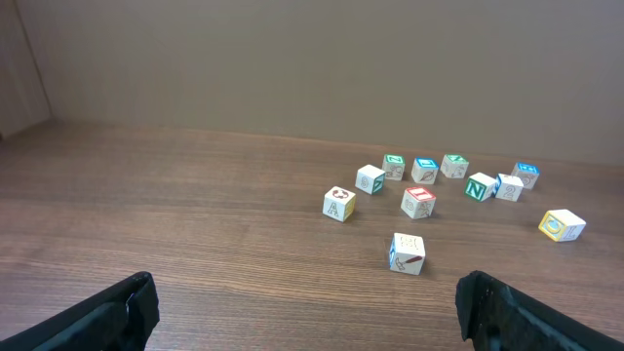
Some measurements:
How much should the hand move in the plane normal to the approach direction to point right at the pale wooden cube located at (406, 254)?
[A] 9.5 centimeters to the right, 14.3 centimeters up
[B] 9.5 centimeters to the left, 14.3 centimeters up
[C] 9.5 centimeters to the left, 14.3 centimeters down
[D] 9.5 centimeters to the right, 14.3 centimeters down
[D]
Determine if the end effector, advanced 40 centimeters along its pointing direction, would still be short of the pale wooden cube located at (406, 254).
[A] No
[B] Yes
[A]
